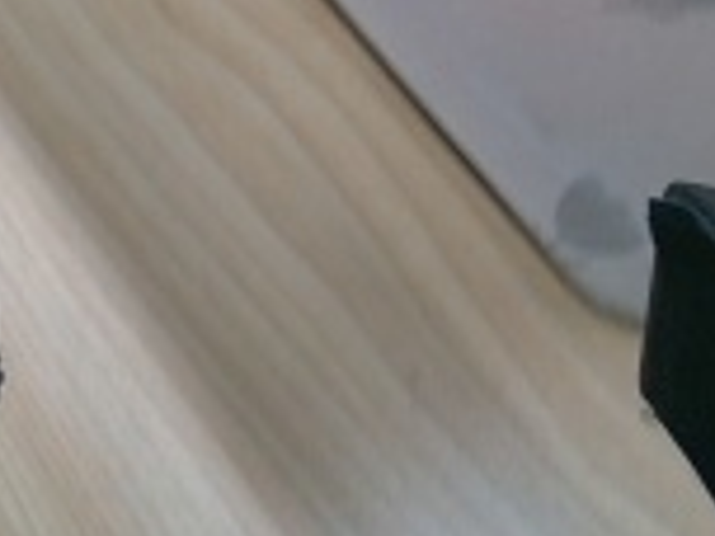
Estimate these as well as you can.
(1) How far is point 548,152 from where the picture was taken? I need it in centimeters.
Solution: 21.5 centimetres.
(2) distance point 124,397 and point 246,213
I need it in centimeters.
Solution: 4.7 centimetres.
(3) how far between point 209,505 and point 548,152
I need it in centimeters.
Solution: 9.8 centimetres.
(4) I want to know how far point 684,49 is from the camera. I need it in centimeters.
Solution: 17.9 centimetres.
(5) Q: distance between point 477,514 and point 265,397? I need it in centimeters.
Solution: 4.7 centimetres.
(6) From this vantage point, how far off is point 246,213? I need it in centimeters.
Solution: 21.2 centimetres.
